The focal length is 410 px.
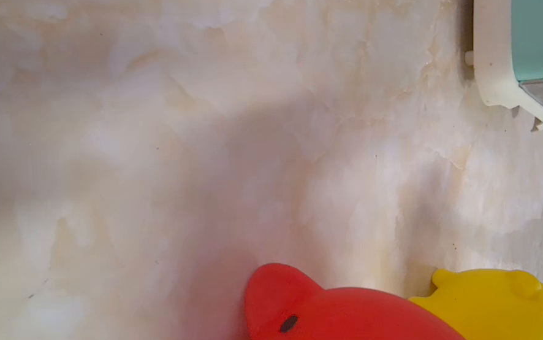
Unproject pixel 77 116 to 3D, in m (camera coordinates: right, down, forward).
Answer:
(-0.061, -0.016, 0.130)

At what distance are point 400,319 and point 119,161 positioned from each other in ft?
0.351

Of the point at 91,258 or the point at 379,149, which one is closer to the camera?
the point at 91,258

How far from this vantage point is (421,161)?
30.0 cm

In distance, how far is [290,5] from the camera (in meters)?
0.195

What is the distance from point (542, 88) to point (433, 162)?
0.113 metres

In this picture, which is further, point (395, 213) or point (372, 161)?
point (395, 213)

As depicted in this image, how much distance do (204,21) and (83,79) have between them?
5.3cm

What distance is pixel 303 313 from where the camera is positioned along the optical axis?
5.84 inches

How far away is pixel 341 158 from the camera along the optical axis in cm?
23.0

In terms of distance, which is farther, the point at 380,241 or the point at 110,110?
the point at 380,241

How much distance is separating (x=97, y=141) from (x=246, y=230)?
0.243 ft

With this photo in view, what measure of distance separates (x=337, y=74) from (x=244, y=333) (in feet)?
0.431

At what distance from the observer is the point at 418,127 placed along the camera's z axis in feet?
0.964

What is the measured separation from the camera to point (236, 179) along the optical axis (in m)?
0.177

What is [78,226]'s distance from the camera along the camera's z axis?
0.133 metres

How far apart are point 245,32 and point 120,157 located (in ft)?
0.244

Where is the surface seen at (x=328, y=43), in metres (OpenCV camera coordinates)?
(0.031, -0.064, 0.217)

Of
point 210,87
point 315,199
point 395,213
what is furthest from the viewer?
point 395,213

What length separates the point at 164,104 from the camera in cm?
15.1

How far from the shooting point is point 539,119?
401mm

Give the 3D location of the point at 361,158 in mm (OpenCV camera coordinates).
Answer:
(54, -8, 245)

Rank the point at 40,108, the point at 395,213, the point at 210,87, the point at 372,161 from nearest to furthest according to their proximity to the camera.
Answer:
the point at 40,108, the point at 210,87, the point at 372,161, the point at 395,213
